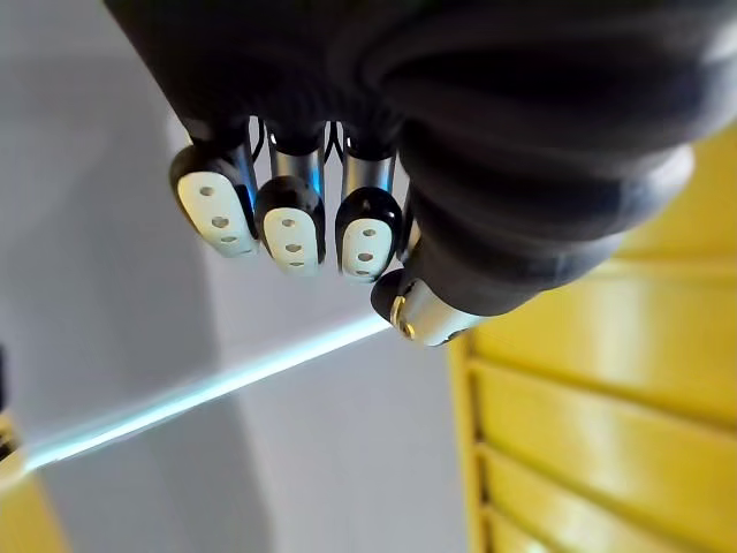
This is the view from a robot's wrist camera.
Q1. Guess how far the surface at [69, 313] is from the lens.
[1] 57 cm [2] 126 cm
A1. [1] 57 cm

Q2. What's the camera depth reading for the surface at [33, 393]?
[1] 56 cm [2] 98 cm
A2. [1] 56 cm

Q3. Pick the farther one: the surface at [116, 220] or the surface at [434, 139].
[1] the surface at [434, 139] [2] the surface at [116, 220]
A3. [2] the surface at [116, 220]

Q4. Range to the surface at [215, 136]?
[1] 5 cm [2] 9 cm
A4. [2] 9 cm

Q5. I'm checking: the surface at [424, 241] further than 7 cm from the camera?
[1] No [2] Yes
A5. [2] Yes

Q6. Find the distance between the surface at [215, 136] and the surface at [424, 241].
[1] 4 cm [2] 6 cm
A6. [2] 6 cm

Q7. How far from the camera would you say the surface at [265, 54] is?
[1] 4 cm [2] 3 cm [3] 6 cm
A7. [3] 6 cm

